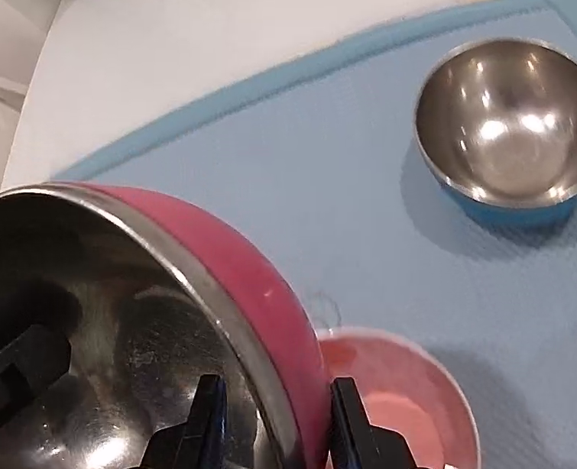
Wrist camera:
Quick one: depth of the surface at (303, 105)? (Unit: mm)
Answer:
363 mm
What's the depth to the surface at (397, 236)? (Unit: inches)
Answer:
11.3 in
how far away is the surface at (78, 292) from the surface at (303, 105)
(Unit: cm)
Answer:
26.4 cm
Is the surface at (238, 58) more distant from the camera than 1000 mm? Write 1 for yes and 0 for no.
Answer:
0
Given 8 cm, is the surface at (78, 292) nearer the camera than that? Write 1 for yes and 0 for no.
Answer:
0
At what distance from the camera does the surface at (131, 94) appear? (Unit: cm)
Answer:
51.5 cm
